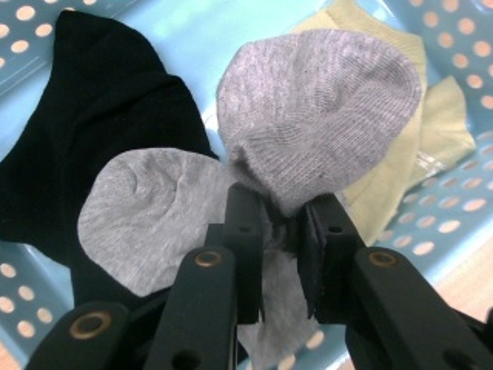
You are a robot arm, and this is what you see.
[request] Tell me the width of the grey cloth at pixel (318, 88) in the real world. Answer in centimetres. Answer in JSON.
[reply] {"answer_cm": 5.9}
[request] Please tell me whether the black cloth at pixel (116, 107) or the grey cloth at pixel (318, 88) is farther from the camera. Answer in JSON.
[reply] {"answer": "black cloth"}
